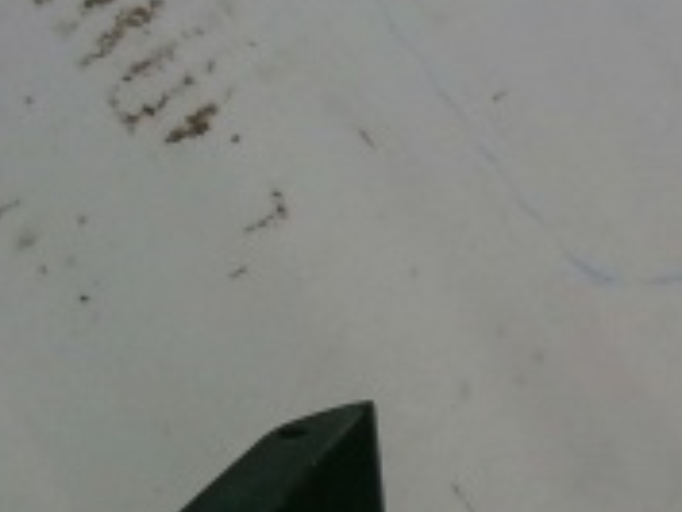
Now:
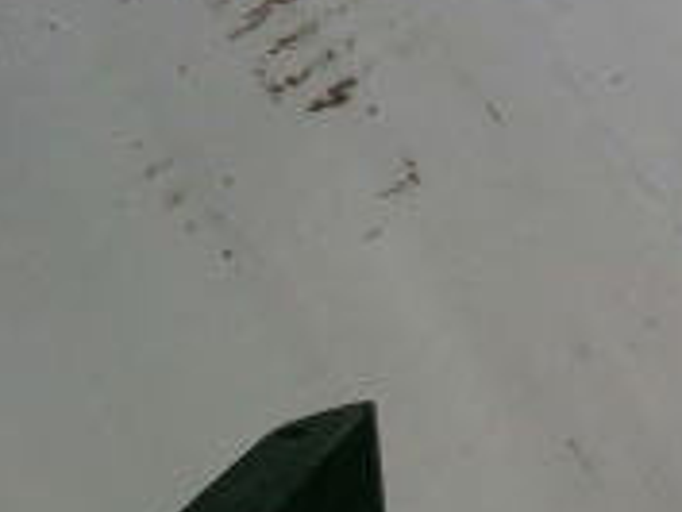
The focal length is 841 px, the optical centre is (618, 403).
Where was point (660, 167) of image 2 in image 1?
[546, 189]
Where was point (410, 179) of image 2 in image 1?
[277, 211]
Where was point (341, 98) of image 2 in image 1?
[201, 126]
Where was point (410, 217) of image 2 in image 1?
[278, 253]
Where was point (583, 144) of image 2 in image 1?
[463, 167]
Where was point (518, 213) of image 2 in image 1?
[393, 244]
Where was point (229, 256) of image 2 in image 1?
[85, 300]
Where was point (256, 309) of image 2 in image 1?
[115, 357]
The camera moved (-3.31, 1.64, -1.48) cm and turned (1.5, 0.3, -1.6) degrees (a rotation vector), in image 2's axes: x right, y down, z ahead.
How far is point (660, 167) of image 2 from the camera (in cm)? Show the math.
Match in image 1: (546, 189)
Lens distortion: small
With the camera's turn undone = (546, 189) rotated by (-1.5, -0.3, 1.6) degrees = (548, 210)
Shift in x = 548 - 660 = -112 px
Pixels from centre = 548 - 618 = -70 px
Depth = (focal length * move right - pixels from centre * move ahead) / shift = (841 * (-3.31) - (-70) * (-1.48)) / (-112) = (-2783.71 - 103.6) / (-112) = -2887.31 / (-112) = 25.8 cm
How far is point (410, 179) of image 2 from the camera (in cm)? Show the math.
Match in image 1: (277, 211)
Lens distortion: small
With the camera's turn undone = (277, 211) rotated by (-1.5, -0.3, 1.6) degrees = (279, 224)
Shift in x = 279 - 410 = -131 px
Pixels from centre = 279 - 618 = -339 px
Depth = (focal length * move right - pixels from centre * move ahead) / shift = (841 * (-3.31) - (-339) * (-1.48)) / (-131) = (-2783.71 - 501.72) / (-131) = -3285.43 / (-131) = 25.1 cm
